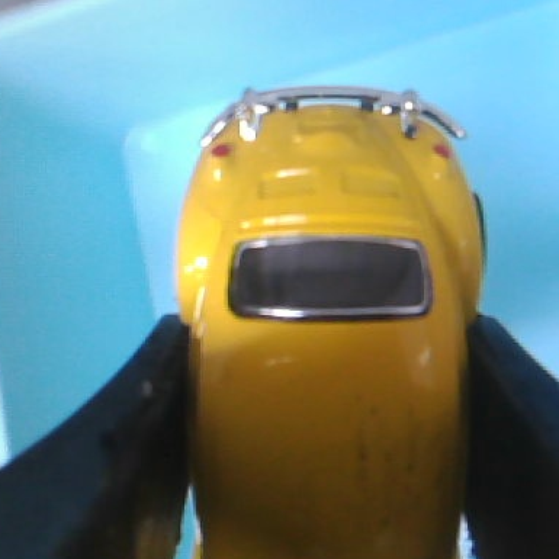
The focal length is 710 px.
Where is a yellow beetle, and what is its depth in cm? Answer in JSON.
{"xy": [331, 234], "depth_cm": 9.7}
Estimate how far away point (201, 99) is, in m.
0.286
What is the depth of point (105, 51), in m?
0.234
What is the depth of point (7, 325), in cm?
20.5
